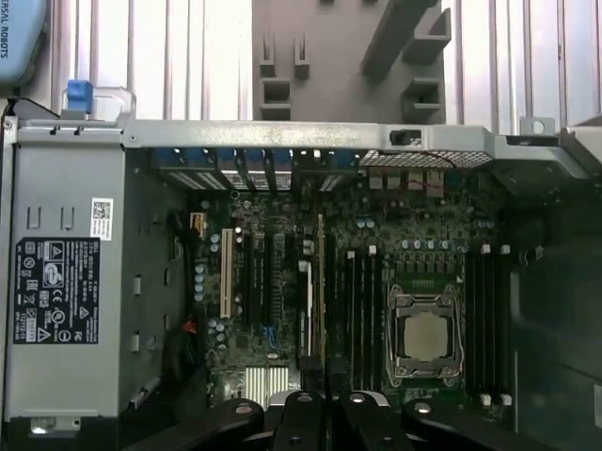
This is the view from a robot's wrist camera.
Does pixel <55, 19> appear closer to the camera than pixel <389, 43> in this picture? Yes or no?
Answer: no
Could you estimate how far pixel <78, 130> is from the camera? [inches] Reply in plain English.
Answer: 8.9 inches or so.
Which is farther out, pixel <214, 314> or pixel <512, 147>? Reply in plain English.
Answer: Pixel <214, 314>, it's more distant.
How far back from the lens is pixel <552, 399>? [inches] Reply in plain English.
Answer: Roughly 12.7 inches from the viewpoint.
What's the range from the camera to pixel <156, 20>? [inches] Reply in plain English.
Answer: 15.7 inches from the camera.
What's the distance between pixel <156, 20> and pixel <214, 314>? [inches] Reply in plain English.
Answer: Around 12.6 inches.
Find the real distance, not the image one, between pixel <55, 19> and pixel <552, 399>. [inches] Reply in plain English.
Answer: I'd say 24.2 inches.
